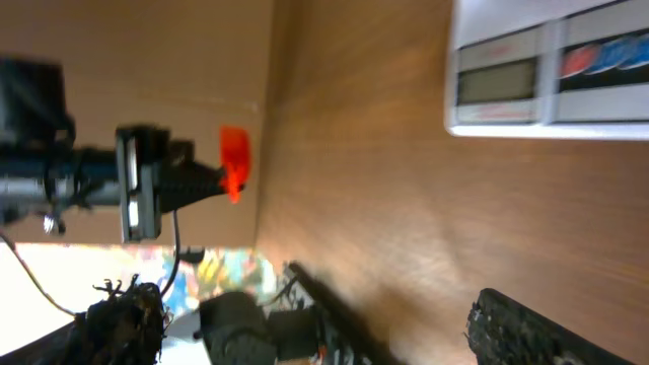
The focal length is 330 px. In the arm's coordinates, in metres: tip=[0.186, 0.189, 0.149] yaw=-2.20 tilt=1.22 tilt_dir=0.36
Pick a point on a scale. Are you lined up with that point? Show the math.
Scale: pixel (549, 79)
Going straight down, the gripper lands at: (632, 271)
Error right in the image: about -0.020 m
Error up in the image: about 0.102 m
Image right, in the arm's axes = (cos(yaw), sin(yaw)) = (cos(-2.20), sin(-2.20)) = (-0.589, -0.808)
Image up, in the arm's axes = (-sin(yaw), cos(yaw)) = (0.808, -0.589)
Move = error right * image right + error up * image up = -0.020 * (-0.589, -0.808) + 0.102 * (0.808, -0.589) = (0.094, -0.044) m
Target = tip + move = (0.186, 0.189) + (0.094, -0.044) = (0.280, 0.145) m
Distance to move = sqrt(0.094^2 + (-0.044)^2) = 0.104 m
Lined up (within 0.02 m)? 0.104 >= 0.02, so no
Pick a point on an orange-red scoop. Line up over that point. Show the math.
Orange-red scoop: pixel (235, 140)
Going straight down, the gripper lands at: (632, 271)
Error right in the image: about -0.225 m
Error up in the image: about 0.100 m
Image right, in the arm's axes = (cos(yaw), sin(yaw)) = (cos(-2.20), sin(-2.20)) = (-0.589, -0.808)
Image up, in the arm's axes = (-sin(yaw), cos(yaw)) = (0.808, -0.589)
Move = error right * image right + error up * image up = -0.225 * (-0.589, -0.808) + 0.100 * (0.808, -0.589) = (0.213, 0.123) m
Target = tip + move = (0.186, 0.189) + (0.213, 0.123) = (0.399, 0.312) m
Distance to move = sqrt(0.213^2 + 0.123^2) = 0.246 m
Lined up before the move (within 0.02 m)? 0.246 >= 0.02, so no
